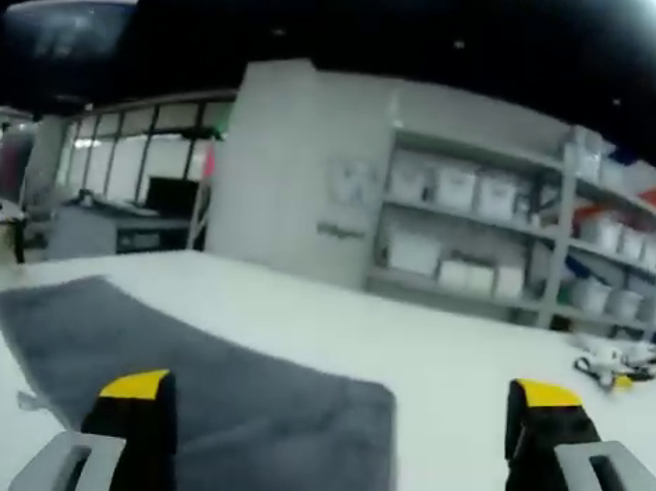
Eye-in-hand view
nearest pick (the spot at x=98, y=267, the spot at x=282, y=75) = the spot at x=98, y=267
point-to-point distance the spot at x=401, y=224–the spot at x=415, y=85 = 1.44 meters
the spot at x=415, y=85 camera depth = 2.58 meters
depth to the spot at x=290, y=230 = 2.88 meters
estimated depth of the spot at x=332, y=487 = 0.21 meters
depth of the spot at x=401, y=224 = 2.66 meters
